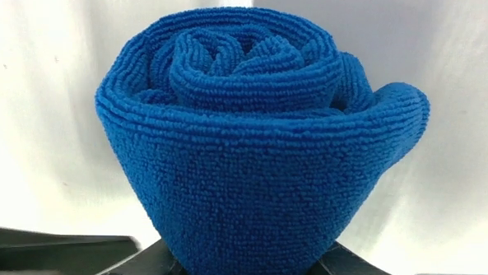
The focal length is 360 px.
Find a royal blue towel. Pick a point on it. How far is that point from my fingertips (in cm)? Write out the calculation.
Where the fingertips would meet: at (247, 210), depth ≈ 15.0 cm
Royal blue towel: at (257, 136), depth ≈ 6.4 cm
Ahead = object depth − fingertip depth = 6.4 − 15.0 = -8.6 cm
Right of the fingertips ≈ 0.3 cm
Down from the fingertips ≈ -2.3 cm
Distance = √(ahead² + right² + down²) = √((-8.6)² + 0.3² + (-2.3)²) = 8.9 cm
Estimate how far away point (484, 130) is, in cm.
13.3
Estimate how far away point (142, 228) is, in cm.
23.8
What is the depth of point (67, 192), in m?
0.25
